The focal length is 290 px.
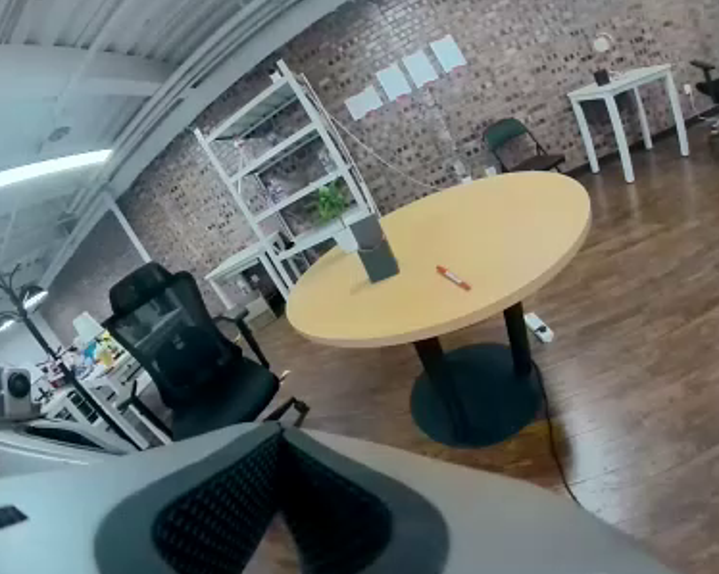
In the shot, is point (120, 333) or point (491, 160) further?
point (491, 160)

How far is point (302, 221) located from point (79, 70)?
90.24 inches

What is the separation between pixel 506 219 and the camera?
71.9cm

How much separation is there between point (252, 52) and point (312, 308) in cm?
276.9

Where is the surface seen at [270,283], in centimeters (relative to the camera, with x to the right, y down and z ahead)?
(-97.9, -4.3, 308.7)

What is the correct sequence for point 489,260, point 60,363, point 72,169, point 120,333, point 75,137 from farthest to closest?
point 72,169, point 75,137, point 60,363, point 120,333, point 489,260

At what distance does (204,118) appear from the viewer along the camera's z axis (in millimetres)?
2495

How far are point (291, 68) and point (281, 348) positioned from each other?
2516mm

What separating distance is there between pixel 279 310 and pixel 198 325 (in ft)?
5.54

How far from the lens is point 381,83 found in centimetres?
225.8

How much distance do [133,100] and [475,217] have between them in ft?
10.95

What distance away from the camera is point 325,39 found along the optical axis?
2.11 meters

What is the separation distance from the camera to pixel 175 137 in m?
2.61

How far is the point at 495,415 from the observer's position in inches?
39.58

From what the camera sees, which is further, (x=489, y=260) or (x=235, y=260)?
(x=235, y=260)

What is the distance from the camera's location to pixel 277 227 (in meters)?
2.92

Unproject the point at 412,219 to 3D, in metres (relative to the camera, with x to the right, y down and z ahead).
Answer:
(0.204, -0.253, 1.110)

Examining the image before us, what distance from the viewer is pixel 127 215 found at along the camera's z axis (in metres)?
3.10

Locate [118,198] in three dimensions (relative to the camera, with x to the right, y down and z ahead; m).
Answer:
(-3.235, -1.261, 2.988)

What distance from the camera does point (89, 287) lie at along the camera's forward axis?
365.0 centimetres

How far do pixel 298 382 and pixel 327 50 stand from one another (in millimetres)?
2725

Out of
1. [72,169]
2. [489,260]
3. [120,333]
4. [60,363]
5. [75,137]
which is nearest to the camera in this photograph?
[489,260]

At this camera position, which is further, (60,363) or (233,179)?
(233,179)
